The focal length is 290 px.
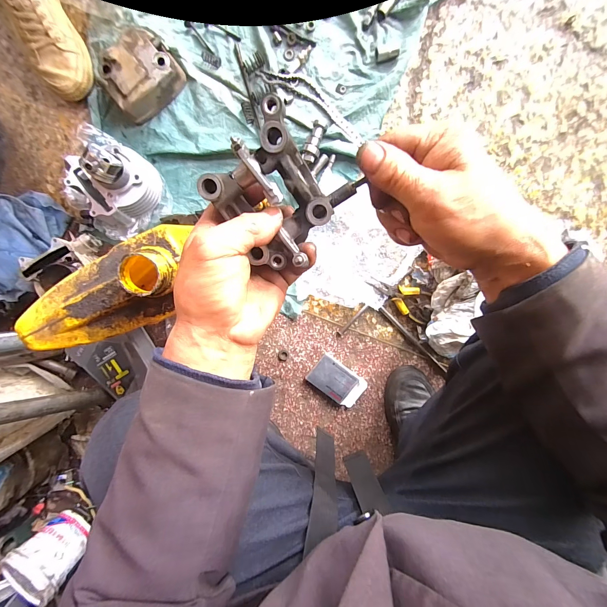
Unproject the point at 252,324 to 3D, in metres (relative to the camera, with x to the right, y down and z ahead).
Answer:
(-0.036, 0.015, 0.208)

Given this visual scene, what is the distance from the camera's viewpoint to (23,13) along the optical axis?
1.590 feet

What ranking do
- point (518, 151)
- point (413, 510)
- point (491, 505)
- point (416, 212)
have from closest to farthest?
point (416, 212) < point (491, 505) < point (413, 510) < point (518, 151)

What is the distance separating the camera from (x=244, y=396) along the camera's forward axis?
20.0 cm

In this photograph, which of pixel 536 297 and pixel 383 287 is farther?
pixel 383 287

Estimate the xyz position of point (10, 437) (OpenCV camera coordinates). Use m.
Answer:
(-0.497, 0.228, 0.495)

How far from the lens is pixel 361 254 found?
0.56 metres

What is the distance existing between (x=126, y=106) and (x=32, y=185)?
0.862 ft

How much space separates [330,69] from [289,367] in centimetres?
56.9

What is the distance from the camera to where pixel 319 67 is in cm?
52.7

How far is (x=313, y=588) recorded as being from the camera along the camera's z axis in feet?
0.62

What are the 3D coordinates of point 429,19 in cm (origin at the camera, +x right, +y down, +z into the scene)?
(22.1, -49.8, 51.1)

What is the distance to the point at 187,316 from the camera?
0.611 feet

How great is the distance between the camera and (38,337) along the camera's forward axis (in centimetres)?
30.0

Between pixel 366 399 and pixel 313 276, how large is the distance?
0.921ft

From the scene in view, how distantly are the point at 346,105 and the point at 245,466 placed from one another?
1.934ft

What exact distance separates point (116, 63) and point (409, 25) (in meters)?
0.51

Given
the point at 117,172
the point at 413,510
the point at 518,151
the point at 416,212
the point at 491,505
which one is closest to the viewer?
the point at 416,212

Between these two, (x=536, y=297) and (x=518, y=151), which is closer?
(x=536, y=297)

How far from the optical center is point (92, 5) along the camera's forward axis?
0.52 meters

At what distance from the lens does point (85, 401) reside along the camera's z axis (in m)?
0.56

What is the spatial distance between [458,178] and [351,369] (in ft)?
1.59

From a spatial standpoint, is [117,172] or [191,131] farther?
[191,131]
